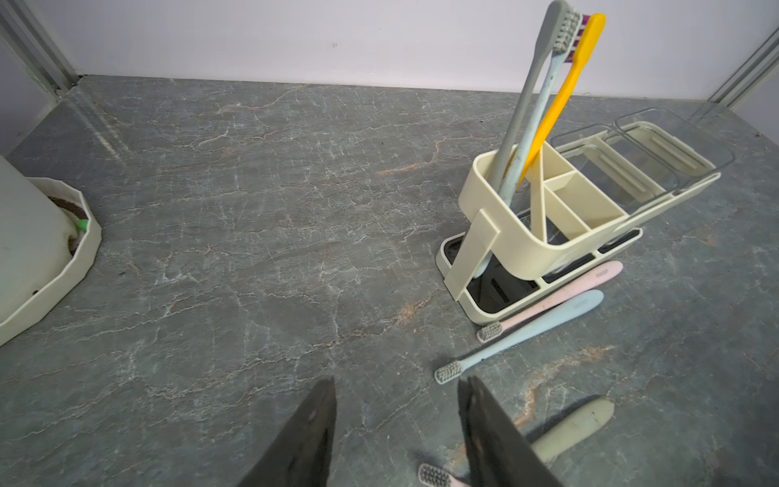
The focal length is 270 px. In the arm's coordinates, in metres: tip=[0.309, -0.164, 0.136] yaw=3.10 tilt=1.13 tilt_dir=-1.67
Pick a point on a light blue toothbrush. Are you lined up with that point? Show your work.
Light blue toothbrush: pixel (530, 329)
Where the gripper would land if lowered straight down: (372, 430)
Error right in the picture ≈ 0.135 m
Error up in the picture ≈ 0.071 m
Picture right, in the arm's axes = (cos(yaw), sin(yaw)) = (cos(3.10), sin(3.10)) = (-0.999, 0.042)
Picture up, in the arm's axes = (-sin(yaw), cos(yaw)) = (-0.042, -0.999)
Move = error right × picture right + error up × picture up = 0.135 × (-0.999, 0.042) + 0.071 × (-0.042, -0.999) = (-0.138, -0.065) m
Goal = tip + move = (0.309, -0.164) + (-0.138, -0.065) = (0.171, -0.229) m
Distance to move = √((-0.138)² + (-0.065)²) = 0.153 m
Lined up (within 0.02 m)? 0.153 ≥ 0.02, so no
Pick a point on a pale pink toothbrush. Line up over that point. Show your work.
Pale pink toothbrush: pixel (564, 291)
Where the gripper would land if lowered straight down: (372, 430)
Error right in the picture ≈ 0.178 m
Error up in the picture ≈ 0.105 m
Picture right, in the arm's axes = (cos(yaw), sin(yaw)) = (cos(3.10), sin(3.10)) = (-0.999, 0.042)
Picture up, in the arm's axes = (-sin(yaw), cos(yaw)) = (-0.042, -0.999)
Move = error right × picture right + error up × picture up = 0.178 × (-0.999, 0.042) + 0.105 × (-0.042, -0.999) = (-0.182, -0.097) m
Goal = tip + move = (0.309, -0.164) + (-0.182, -0.097) = (0.127, -0.261) m
Distance to move = √((-0.182)² + (-0.097)²) = 0.206 m
Lined up before the move (within 0.02 m)? 0.206 ≥ 0.02, so no
